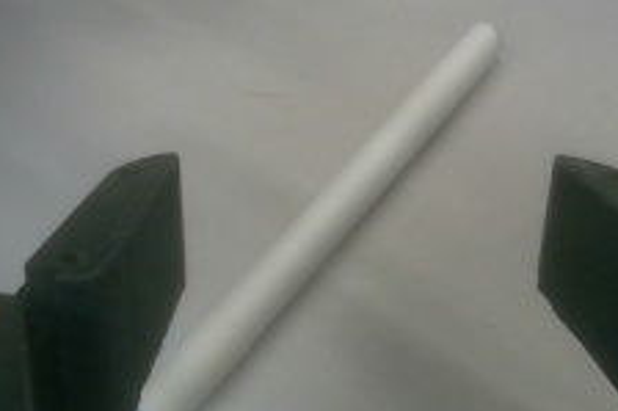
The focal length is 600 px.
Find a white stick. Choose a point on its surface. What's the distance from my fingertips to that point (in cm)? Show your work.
Where the fingertips would meet: pixel (355, 187), depth ≈ 11.2 cm
White stick: pixel (180, 387), depth ≈ 13.1 cm
Forward = object depth − fingertip depth = 13.1 − 11.2 = 1.9 cm
Right of the fingertips ≈ -3.7 cm
Down from the fingertips ≈ 4.5 cm
Distance = √(forward² + right² + down²) = √(1.9² + (-3.7)² + 4.5²) = 6.1 cm
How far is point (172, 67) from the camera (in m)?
0.203
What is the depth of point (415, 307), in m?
0.146
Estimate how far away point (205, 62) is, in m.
0.203
